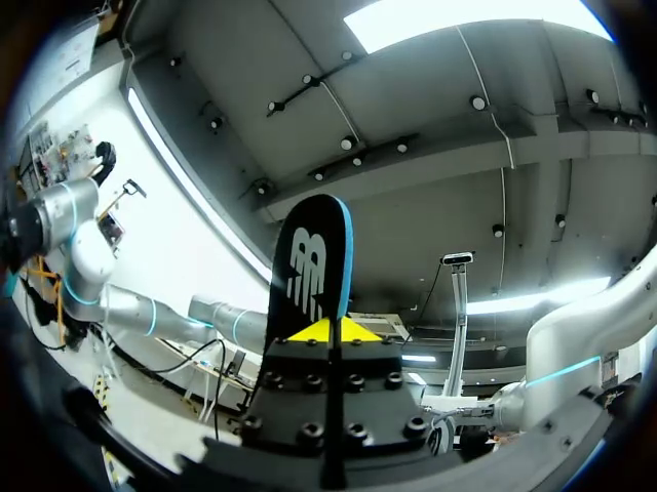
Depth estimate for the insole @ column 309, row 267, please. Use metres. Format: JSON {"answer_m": 0.14}
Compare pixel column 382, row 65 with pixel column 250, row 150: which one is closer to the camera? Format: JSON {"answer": "pixel column 382, row 65"}
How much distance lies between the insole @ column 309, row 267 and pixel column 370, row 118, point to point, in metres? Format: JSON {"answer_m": 2.14}
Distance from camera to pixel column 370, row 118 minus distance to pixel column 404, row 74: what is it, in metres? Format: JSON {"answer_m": 0.45}
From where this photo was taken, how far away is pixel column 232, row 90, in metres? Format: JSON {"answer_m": 2.02}
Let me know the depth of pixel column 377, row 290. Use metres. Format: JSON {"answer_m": 3.83}
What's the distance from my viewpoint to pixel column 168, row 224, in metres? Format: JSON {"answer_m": 2.30}
